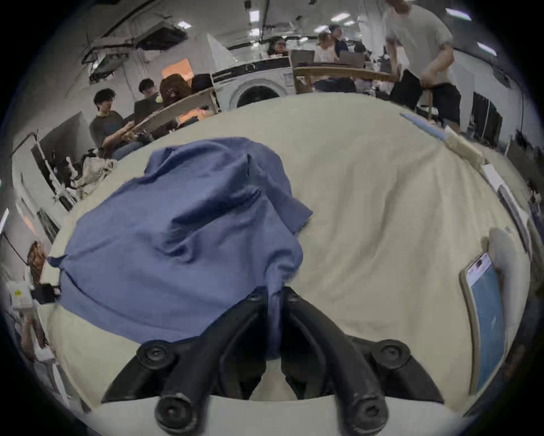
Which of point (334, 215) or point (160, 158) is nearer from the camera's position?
point (334, 215)

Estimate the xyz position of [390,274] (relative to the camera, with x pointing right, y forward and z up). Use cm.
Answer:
(8.4, 9.0, -4.0)

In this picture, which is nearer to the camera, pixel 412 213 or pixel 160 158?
pixel 412 213

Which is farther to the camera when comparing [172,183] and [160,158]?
[160,158]

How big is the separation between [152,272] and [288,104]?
1.896 ft

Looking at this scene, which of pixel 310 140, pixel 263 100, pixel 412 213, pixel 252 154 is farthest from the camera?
pixel 263 100

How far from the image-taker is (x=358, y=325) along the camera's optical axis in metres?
0.075

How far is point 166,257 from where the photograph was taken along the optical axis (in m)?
0.127

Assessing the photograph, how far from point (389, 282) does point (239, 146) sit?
0.209m

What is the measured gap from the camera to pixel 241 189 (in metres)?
0.145

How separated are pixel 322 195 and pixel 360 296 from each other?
0.095 metres

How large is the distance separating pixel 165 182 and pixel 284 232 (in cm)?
20.3

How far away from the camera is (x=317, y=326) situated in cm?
6.3

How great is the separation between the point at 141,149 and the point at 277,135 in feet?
2.902

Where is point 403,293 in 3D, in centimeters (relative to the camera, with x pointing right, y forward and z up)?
(9.1, 7.8, -5.2)

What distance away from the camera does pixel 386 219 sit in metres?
0.118

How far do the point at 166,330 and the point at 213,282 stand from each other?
61 mm

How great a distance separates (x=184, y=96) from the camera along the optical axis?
0.888m

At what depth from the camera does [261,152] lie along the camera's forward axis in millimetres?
177

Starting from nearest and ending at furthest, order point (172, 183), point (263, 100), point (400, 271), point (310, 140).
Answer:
point (400, 271)
point (172, 183)
point (310, 140)
point (263, 100)

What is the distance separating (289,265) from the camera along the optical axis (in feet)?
0.352

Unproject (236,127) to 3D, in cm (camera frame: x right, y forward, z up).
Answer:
(-8.9, 36.1, 23.1)

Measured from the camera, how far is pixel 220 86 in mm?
861
